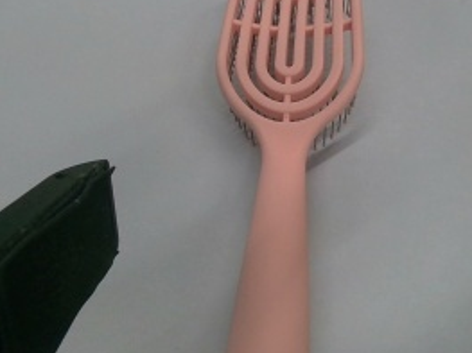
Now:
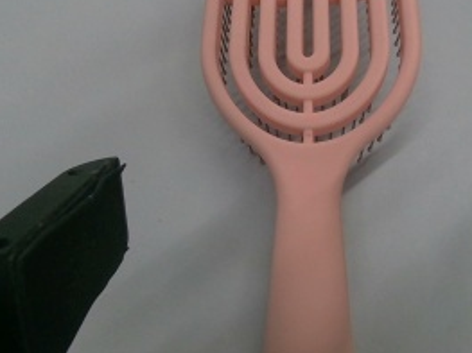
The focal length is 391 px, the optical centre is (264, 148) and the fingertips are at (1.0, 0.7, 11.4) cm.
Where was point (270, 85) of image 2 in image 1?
[262, 83]
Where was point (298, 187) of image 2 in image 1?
[277, 151]
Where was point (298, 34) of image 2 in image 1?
[284, 54]
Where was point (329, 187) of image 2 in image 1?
[300, 155]
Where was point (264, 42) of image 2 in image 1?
[260, 57]
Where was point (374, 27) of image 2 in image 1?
[334, 51]
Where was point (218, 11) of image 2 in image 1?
[229, 36]
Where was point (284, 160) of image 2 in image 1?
[268, 132]
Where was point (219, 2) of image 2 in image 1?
[231, 30]
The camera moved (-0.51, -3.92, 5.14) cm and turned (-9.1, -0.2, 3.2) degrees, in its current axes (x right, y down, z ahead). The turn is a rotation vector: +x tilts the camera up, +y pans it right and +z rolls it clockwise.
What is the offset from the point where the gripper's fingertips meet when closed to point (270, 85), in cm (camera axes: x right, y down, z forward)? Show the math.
Same point in image 1: (262, 83)
Lens distortion: small
Without the rotation = (262, 83) rotated by (9.1, 0.2, -3.2) degrees = (258, 17)
Shift in y = 17 − 85 = -68 px
Pixels from centre = 17 − 148 = -131 px
Depth = (focal length × move down − pixels from centre × move ahead) / shift = (391 × (-3.92) − (-131) × 5.14) / (-68) = (-1532.72 − (-673.34)) / (-68) = -859.38 / (-68) = 12.6 cm
Right of the camera = (x − centre x) × depth / focal length = (270 − 264) × 12.6 / 391 = 0.2 cm
Down from the camera = (y − centre y) × depth / focal length = (85 − 148) × 12.6 / 391 = -2.0 cm
From the fingertips = (right, down, depth) − fingertips = (0.2, -2.0, 12.6) − (1.0, 0.7, 11.4) = (-0.8, -2.7, 1.2) cm
Would closing now pinch that exact spot? no
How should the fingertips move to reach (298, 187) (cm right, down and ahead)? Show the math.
Same point in image 1: (277, 151)
Lens distortion: small
Without the rotation = (277, 151) rotated by (9.1, 0.2, -3.2) degrees = (277, 88)
Shift in y = 88 − 187 = -99 px
Pixels from centre = 88 − 148 = -60 px
Depth = (focal length × move down − pixels from centre × move ahead) / shift = (391 × (-3.92) − (-60) × 5.14) / (-99) = (-1532.72 − (-308.4)) / (-99) = -1224.32 / (-99) = 12.4 cm
Right of the camera = (x − centre x) × depth / focal length = (298 − 264) × 12.4 / 391 = 1.1 cm
Down from the camera = (y − centre y) × depth / focal length = (187 − 148) × 12.4 / 391 = 1.2 cm
From the fingertips = (right, down, depth) − fingertips = (1.1, 1.2, 12.4) − (1.0, 0.7, 11.4) = (0.1, 0.5, 1.0) cm
Would closing now pinch that exact spot? maybe
